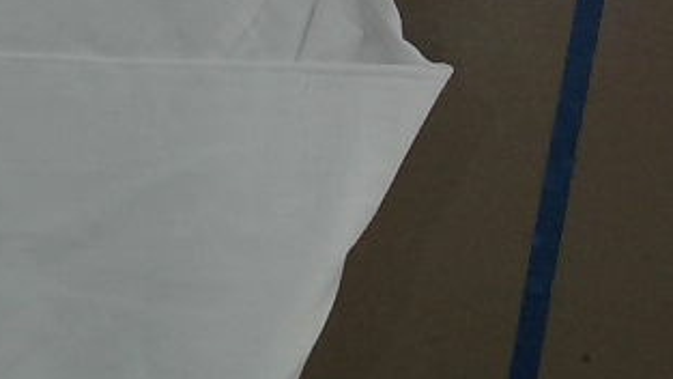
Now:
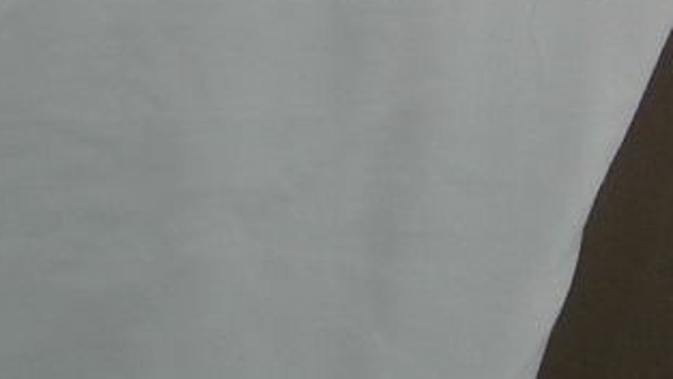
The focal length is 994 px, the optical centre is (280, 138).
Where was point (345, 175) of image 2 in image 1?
[130, 226]
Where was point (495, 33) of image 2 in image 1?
[272, 106]
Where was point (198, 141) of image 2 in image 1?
[4, 188]
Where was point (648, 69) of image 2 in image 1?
[402, 146]
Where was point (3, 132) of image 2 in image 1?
out of view
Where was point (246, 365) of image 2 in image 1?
out of view
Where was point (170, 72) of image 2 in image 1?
out of view
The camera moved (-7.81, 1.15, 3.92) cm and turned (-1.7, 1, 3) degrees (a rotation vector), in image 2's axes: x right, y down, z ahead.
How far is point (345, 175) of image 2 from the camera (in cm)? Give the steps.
In image 1: (130, 226)
Lens distortion: small
Corrected for the turn = (130, 226) rotated by (1.7, -1, -3) degrees = (117, 205)
Shift in x = 117 − 345 = -228 px
Pixels from centre = 117 − 280 = -163 px
Depth = (focal length × move right − pixels from centre × move ahead) ÷ shift = (994 × (-7.81) − (-163) × 3.92) ÷ (-228) = (-7763.14 − (-638.96)) ÷ (-228) = -7124.18 ÷ (-228) = 31.2 cm
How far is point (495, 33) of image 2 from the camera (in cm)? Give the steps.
In image 1: (272, 106)
Lens distortion: small
Corrected for the turn = (272, 106) rotated by (1.7, -1, -3) degrees = (252, 77)
Shift in x = 252 − 495 = -243 px
Pixels from centre = 252 − 280 = -28 px
Depth = (focal length × move right − pixels from centre × move ahead) ÷ shift = (994 × (-7.81) − (-28) × 3.92) ÷ (-243) = (-7763.14 − (-109.76)) ÷ (-243) = -7653.38 ÷ (-243) = 31.5 cm
